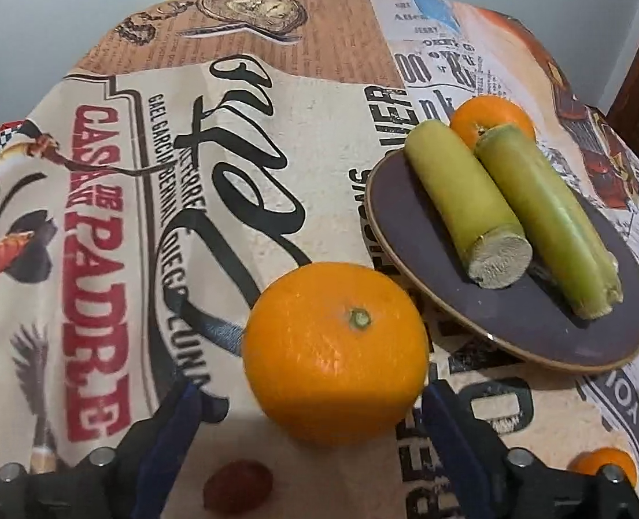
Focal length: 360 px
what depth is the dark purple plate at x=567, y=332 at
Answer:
14.2 cm, roughly.
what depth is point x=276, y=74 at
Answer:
27.7 cm, roughly.
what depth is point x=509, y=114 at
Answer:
19.5 cm, roughly.
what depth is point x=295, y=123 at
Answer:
25.3 cm, roughly.
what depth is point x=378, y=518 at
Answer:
10.8 cm, roughly.
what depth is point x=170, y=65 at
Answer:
26.6 cm, roughly.
